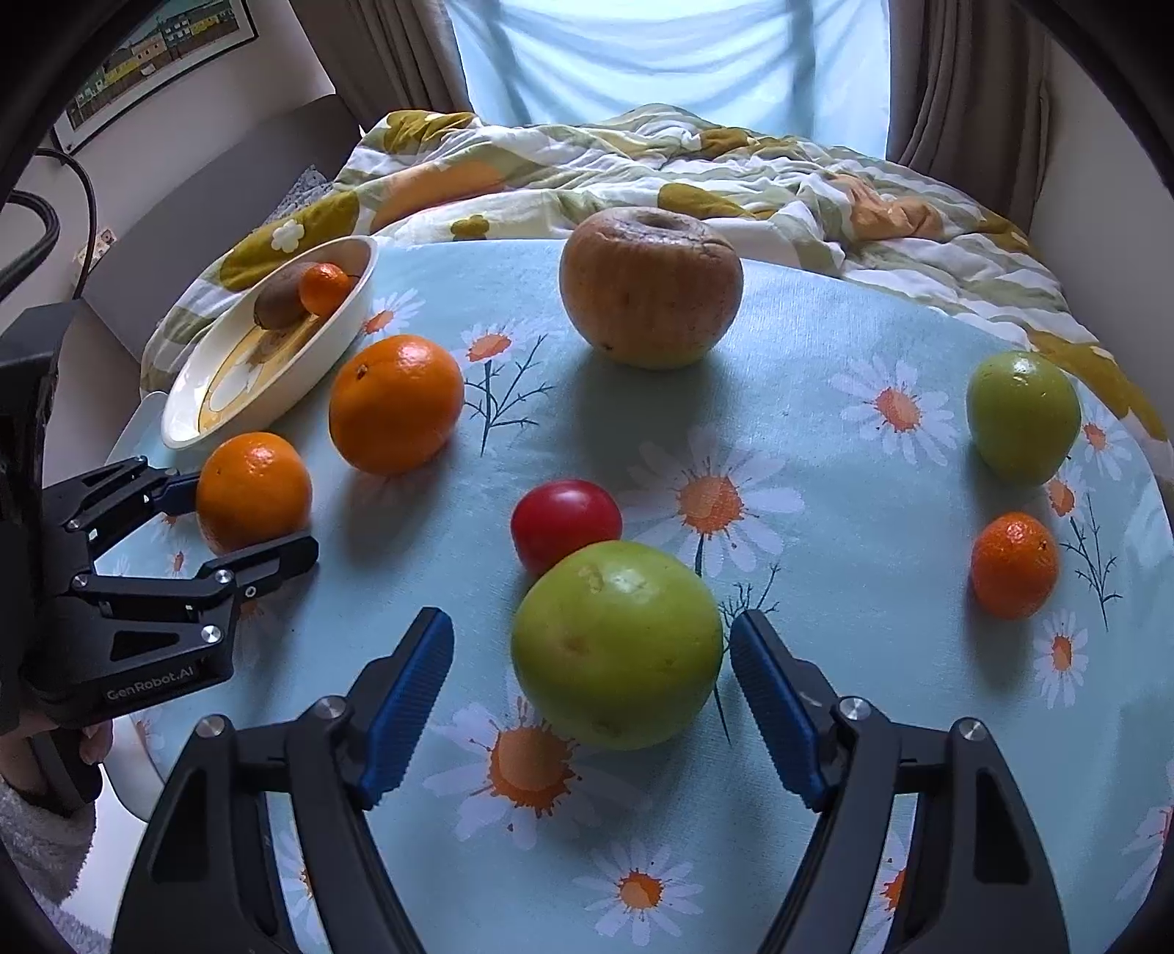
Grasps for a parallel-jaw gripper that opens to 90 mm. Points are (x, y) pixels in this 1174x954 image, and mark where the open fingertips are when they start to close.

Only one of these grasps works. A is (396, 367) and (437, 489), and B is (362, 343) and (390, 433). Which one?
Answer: A

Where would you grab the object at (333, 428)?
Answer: [[332, 470], [485, 371]]

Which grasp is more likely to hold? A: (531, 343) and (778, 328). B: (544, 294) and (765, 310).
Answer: B

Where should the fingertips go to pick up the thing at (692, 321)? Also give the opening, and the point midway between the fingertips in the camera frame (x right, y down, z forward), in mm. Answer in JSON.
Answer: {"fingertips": [[540, 302], [762, 289]], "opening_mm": 90, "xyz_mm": [25, -82, 162]}

